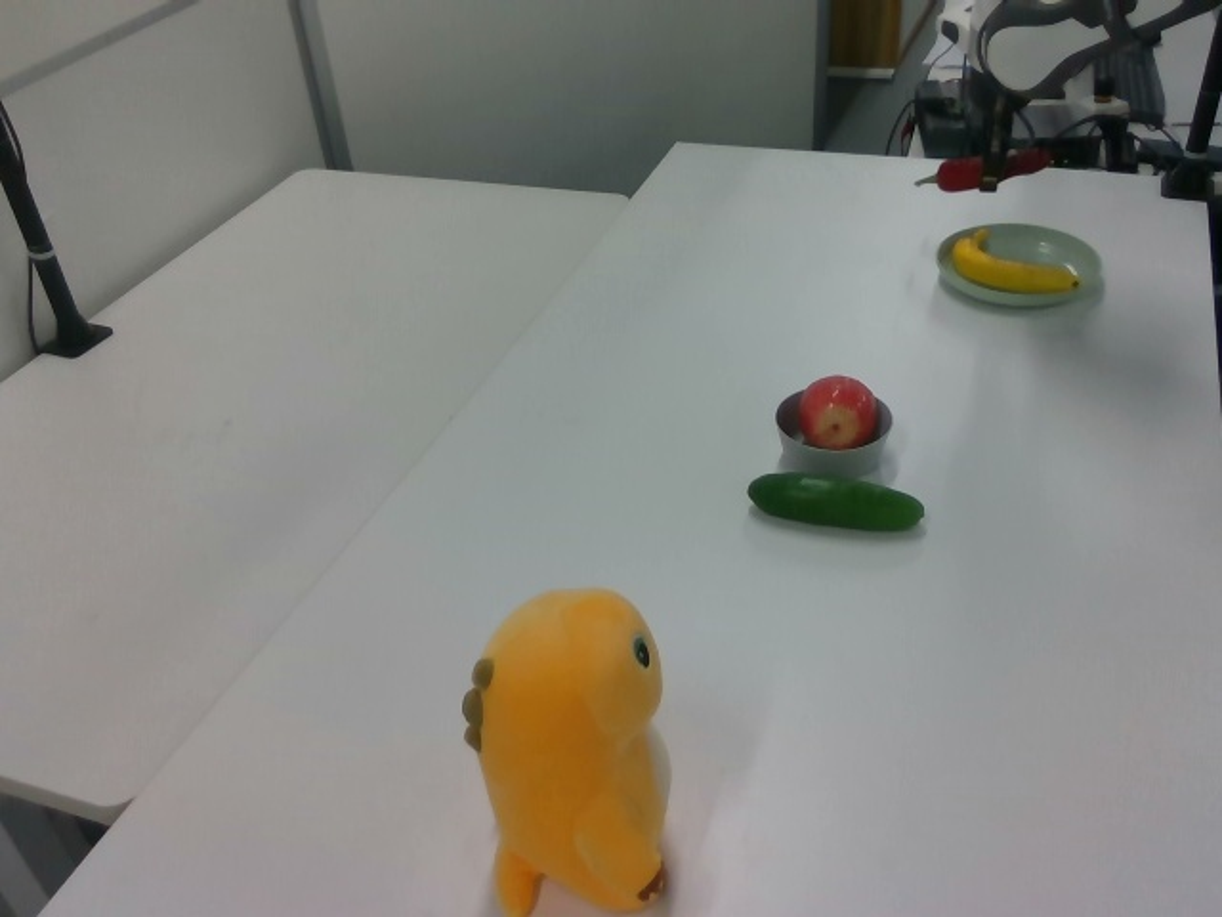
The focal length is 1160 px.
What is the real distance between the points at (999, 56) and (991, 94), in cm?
17.7
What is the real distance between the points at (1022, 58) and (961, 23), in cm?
19.6
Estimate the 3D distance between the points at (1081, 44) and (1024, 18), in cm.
6.5
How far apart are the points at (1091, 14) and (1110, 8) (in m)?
0.02
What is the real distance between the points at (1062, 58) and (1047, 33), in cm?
2.8
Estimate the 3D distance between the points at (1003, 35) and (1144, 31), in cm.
13.9
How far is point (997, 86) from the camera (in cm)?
132.7
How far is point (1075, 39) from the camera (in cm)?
110.6
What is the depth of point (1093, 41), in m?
1.10
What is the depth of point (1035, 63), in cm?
114.5
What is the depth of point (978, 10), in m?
1.27
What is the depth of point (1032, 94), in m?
1.18
